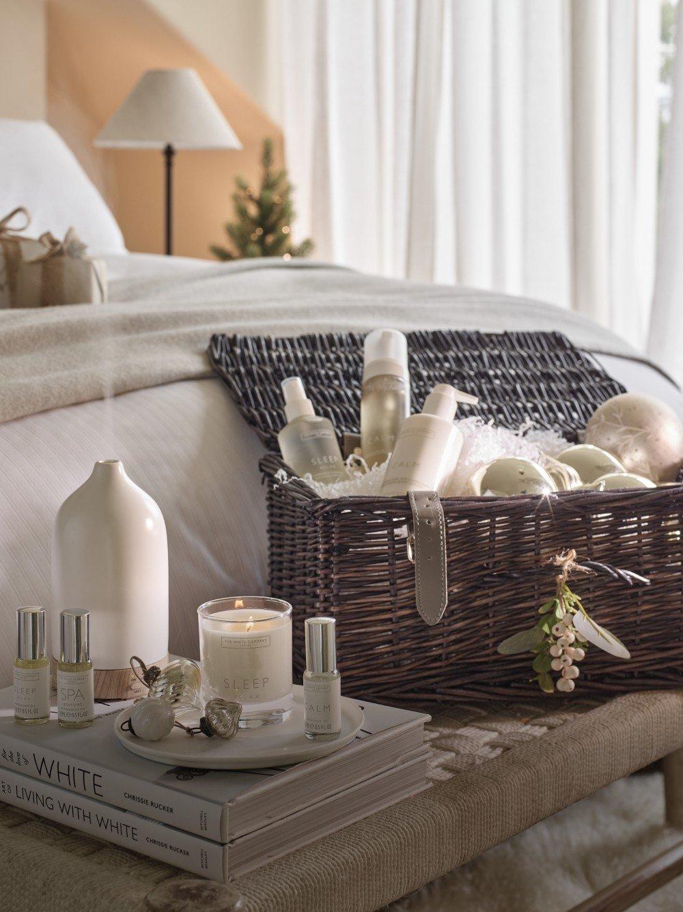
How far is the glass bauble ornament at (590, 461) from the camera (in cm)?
107.9
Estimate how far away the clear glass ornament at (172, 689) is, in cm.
74.8
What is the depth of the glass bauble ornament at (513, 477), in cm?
96.9
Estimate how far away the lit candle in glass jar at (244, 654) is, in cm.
72.6
